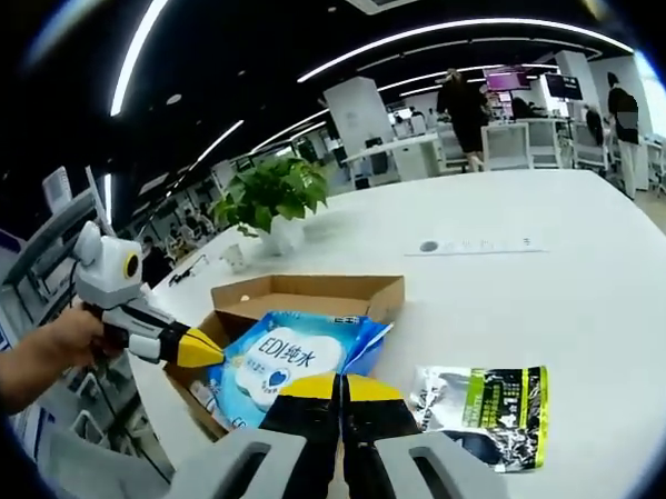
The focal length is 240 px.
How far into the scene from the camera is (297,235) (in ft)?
2.47

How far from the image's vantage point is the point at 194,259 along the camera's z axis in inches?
53.76

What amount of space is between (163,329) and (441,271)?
0.41m

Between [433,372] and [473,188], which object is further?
[473,188]

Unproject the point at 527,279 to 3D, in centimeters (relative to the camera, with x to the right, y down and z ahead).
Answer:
(30.4, 4.2, 27.3)

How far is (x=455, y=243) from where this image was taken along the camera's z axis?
44.2 cm

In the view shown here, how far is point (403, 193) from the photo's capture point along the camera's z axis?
86.2 centimetres

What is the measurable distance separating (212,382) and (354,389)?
0.15 meters

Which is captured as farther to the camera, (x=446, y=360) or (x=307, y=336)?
(x=446, y=360)

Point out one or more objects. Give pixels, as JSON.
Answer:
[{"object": "table", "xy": [595, 267]}]

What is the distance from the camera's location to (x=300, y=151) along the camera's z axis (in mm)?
5610

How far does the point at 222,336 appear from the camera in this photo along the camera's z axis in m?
0.38

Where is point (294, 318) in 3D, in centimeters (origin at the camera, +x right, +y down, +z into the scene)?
(-3.5, 6.1, 20.1)

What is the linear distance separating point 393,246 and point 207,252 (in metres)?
1.23

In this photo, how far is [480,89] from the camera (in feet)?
5.92

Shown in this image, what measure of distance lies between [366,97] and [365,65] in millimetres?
855

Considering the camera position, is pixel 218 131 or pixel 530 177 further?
pixel 218 131

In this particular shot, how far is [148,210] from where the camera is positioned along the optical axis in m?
4.74
